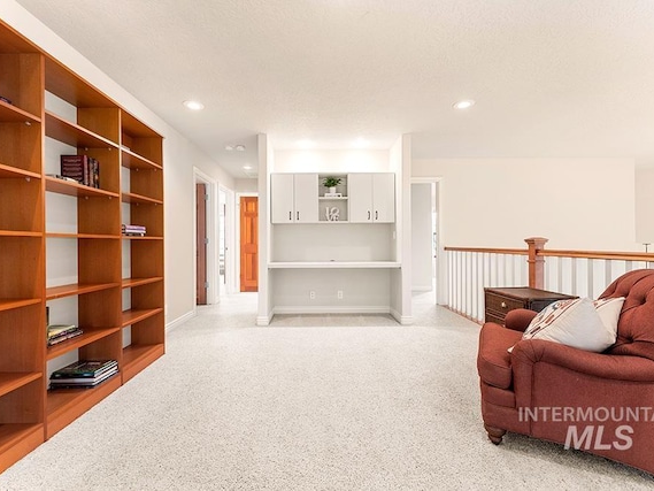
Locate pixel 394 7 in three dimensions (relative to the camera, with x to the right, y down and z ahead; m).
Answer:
(0.40, -1.39, 1.95)

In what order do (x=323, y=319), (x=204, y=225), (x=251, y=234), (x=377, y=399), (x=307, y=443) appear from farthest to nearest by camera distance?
(x=251, y=234) > (x=204, y=225) > (x=323, y=319) > (x=377, y=399) > (x=307, y=443)

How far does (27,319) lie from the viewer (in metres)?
1.74

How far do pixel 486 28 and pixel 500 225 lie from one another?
419 centimetres

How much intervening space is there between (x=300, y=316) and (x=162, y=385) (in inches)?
97.5

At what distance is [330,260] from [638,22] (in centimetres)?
376

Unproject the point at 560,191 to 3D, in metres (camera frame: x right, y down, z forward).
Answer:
(3.99, -0.93, 5.78)

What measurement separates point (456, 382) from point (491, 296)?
3.55 ft

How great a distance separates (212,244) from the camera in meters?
5.70

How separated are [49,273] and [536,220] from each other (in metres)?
6.53

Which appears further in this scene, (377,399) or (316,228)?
(316,228)

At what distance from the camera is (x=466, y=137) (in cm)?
448

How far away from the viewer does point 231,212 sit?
6.78m

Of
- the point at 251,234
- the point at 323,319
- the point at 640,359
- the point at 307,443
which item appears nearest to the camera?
the point at 640,359

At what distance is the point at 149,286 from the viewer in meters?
3.14

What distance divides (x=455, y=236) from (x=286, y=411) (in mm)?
4499

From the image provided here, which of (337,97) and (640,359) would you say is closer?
(640,359)

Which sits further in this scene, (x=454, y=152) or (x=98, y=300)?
(x=454, y=152)

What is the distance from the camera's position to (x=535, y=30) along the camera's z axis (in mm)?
2181

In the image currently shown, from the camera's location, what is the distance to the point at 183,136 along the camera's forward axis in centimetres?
425

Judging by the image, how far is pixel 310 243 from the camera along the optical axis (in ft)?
16.2

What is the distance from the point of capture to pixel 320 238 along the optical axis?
16.2ft

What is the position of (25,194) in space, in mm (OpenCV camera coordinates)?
(-1609, -270, 1747)
